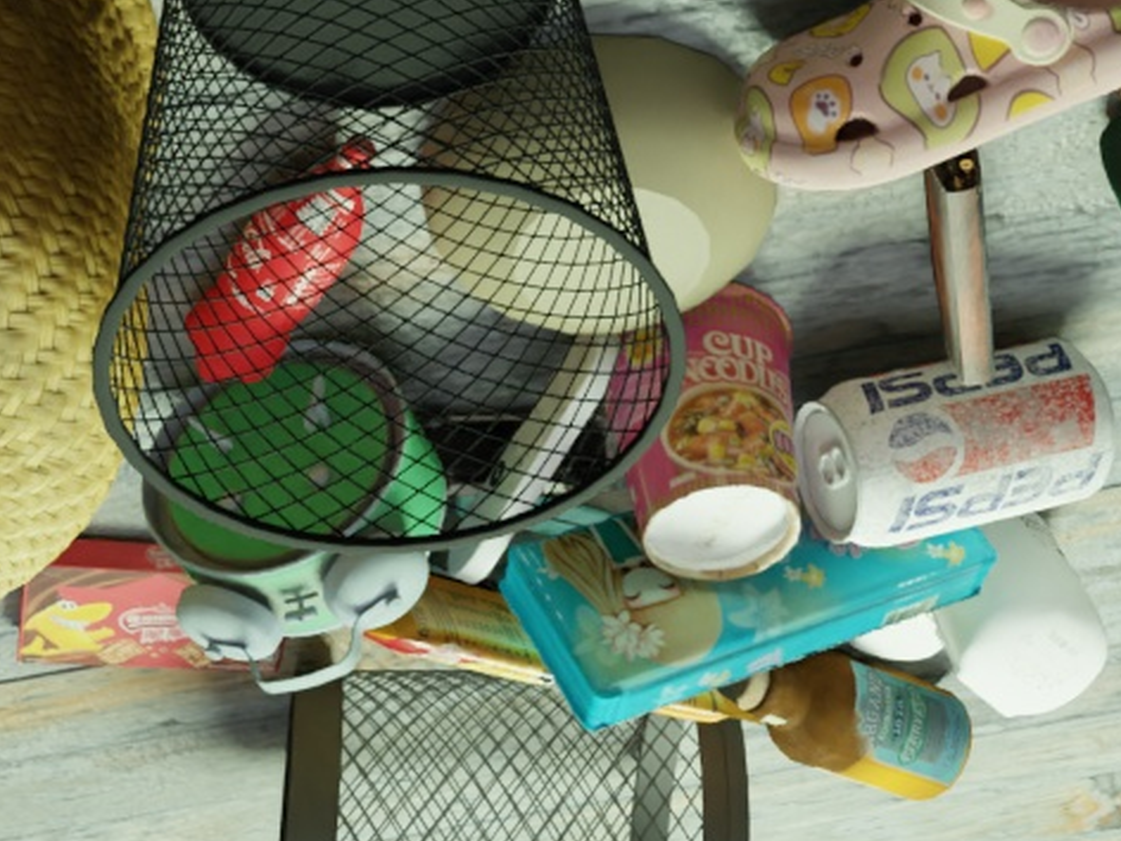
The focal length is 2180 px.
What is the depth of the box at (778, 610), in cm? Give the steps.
Edge pixels: (554, 679), (982, 532)
Real span ~ 21.2 cm
Apparent span = sqrt((982 - 554)**2 + (679 - 532)**2) = 453 px
Distance from the camera = focal length * real span / apparent span = 2180 * 21.2 / 453 = 102.0 cm
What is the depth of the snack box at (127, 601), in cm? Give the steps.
Edge pixels: (16, 655), (214, 662)
Real span ~ 10.0 cm
Apparent span = sqrt((214 - 16)**2 + (662 - 655)**2) = 198 px
Distance from the camera = focal length * real span / apparent span = 2180 * 10.0 / 198 = 110.1 cm
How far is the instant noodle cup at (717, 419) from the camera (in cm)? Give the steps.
Edge pixels: (726, 285), (743, 577)
Real span ~ 13.2 cm
Apparent span = sqrt((743 - 726)**2 + (577 - 285)**2) = 292 px
Distance from the camera = focal length * real span / apparent span = 2180 * 13.2 / 292 = 98.5 cm
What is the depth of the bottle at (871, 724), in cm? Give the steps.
Edge pixels: (765, 676), (969, 753)
Real span ~ 12.3 cm
Apparent span = sqrt((969 - 765)**2 + (753 - 676)**2) = 218 px
Distance from the camera = focal length * real span / apparent span = 2180 * 12.3 / 218 = 123.0 cm
